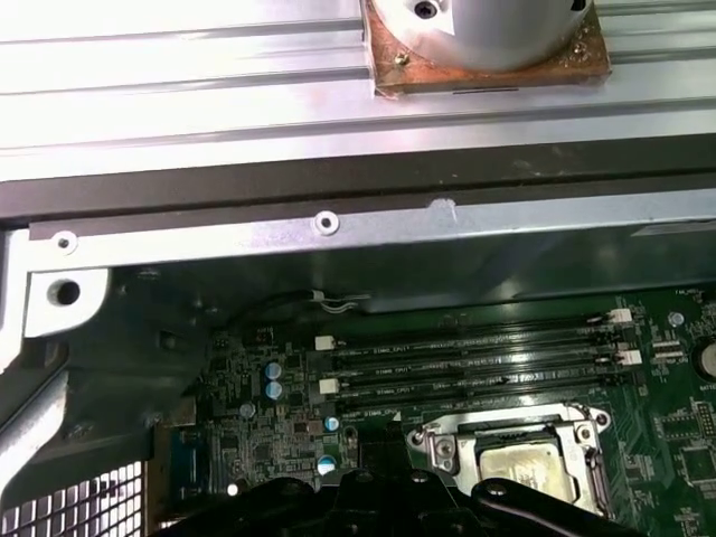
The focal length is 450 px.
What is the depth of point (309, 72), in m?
0.290
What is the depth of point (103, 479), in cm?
14.8
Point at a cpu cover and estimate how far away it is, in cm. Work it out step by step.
Location: (502, 426)
Opposite edges: (409, 431), (602, 461)
Span in pixels = √((602 − 409)² + (461 − 431)²) = 195 px
Real span ≈ 9.3 cm
Depth = focal length × real span ÷ span in pixels = 450 × 9.3 ÷ 195 = 21.5 cm
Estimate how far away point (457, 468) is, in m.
0.210
